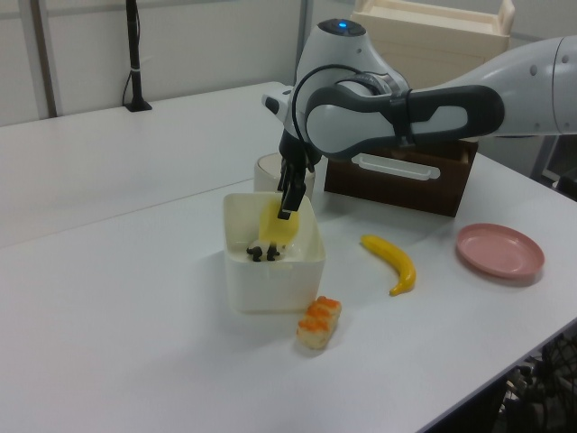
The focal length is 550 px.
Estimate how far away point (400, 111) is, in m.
0.657
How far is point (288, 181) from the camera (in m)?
0.941
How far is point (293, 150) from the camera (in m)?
0.886
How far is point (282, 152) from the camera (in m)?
0.905
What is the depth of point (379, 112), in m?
0.671
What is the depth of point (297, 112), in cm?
83.6
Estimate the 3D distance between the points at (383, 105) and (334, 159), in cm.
11.1
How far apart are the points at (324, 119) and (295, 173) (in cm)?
22.1
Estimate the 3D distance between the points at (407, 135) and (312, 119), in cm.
12.6
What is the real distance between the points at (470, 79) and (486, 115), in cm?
4.5
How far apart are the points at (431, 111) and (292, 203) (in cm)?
35.3
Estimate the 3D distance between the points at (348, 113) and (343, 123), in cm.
1.4
